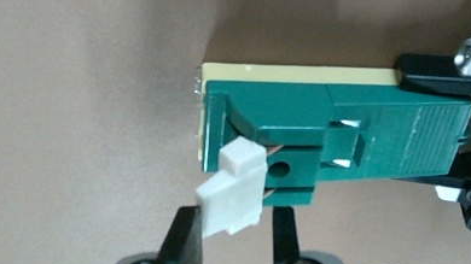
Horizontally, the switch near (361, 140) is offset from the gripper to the right.
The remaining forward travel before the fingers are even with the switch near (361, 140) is 3.9 centimeters.
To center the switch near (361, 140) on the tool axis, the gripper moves 5.2 centimeters to the right and 2.5 centimeters up.
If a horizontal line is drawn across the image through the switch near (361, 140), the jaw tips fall below it.
